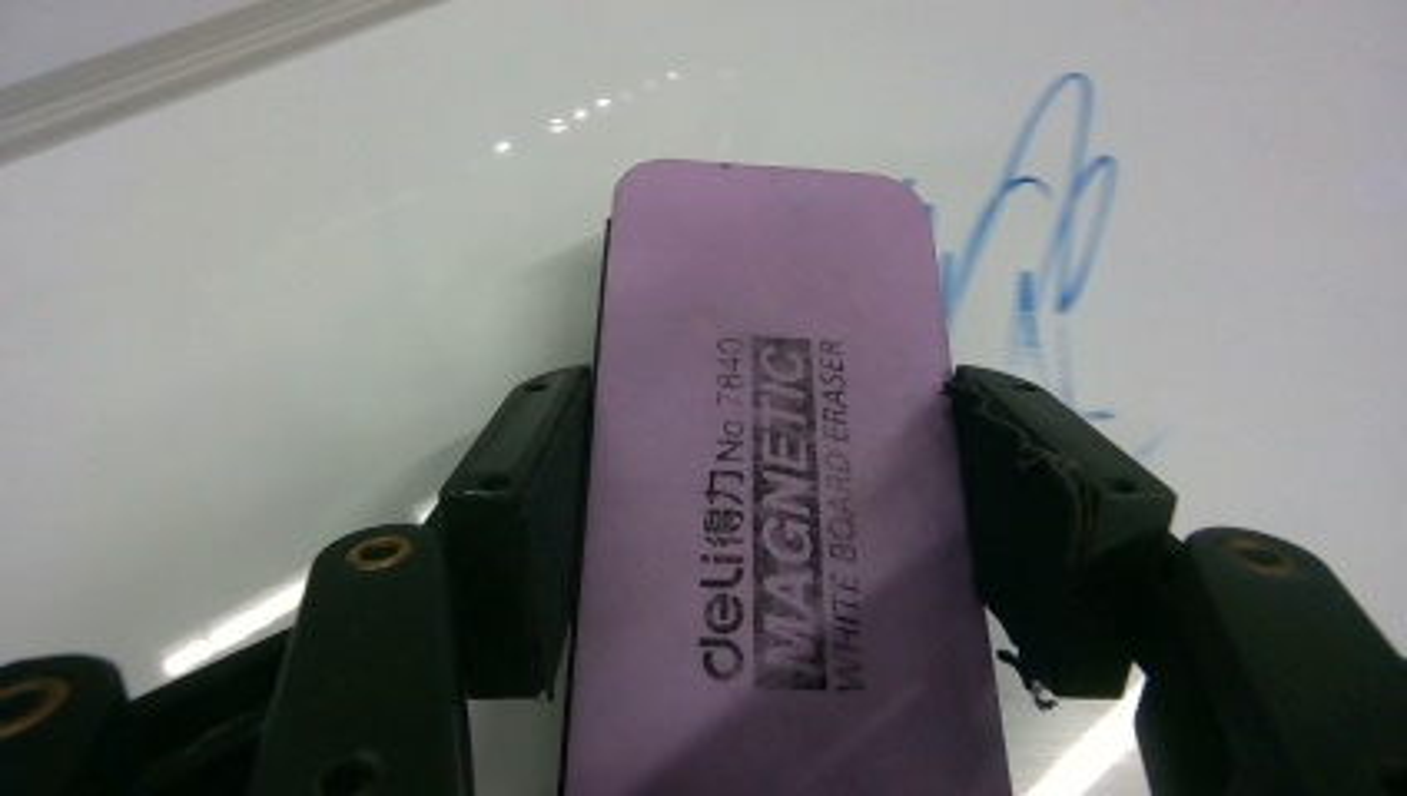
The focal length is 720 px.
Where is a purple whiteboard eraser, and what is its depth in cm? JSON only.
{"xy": [784, 658], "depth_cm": 7.8}
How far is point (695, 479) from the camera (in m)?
0.09
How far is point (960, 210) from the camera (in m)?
0.15
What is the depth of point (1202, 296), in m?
0.15
